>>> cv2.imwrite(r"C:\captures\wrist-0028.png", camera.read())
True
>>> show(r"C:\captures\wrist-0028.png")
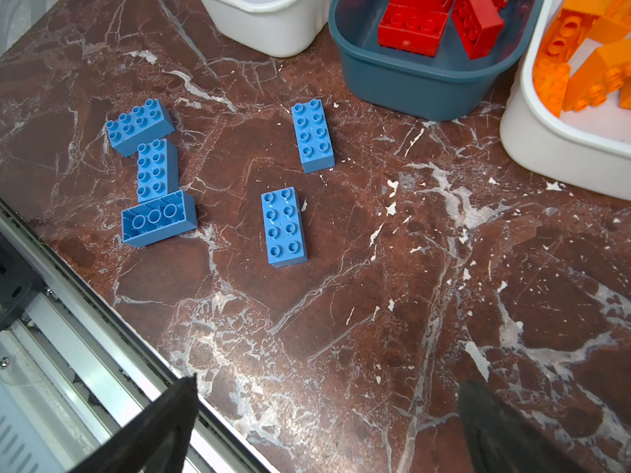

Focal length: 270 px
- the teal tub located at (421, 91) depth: 228 millimeters
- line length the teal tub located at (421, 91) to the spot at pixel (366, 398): 243 millimeters
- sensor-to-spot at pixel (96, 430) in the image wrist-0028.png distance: 234 millimeters
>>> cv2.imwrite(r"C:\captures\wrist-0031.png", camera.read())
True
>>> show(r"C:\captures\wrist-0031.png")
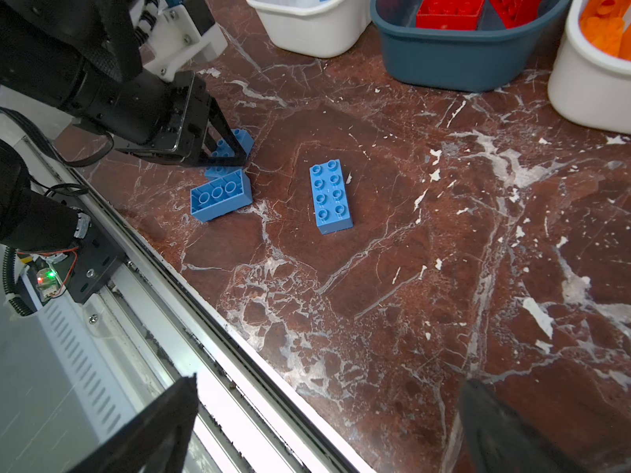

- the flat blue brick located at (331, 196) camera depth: 253 millimeters
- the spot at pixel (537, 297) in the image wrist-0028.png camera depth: 207 millimeters
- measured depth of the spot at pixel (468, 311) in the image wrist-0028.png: 213 millimeters
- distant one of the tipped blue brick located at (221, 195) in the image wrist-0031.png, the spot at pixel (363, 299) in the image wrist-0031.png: the tipped blue brick located at (221, 195) in the image wrist-0031.png
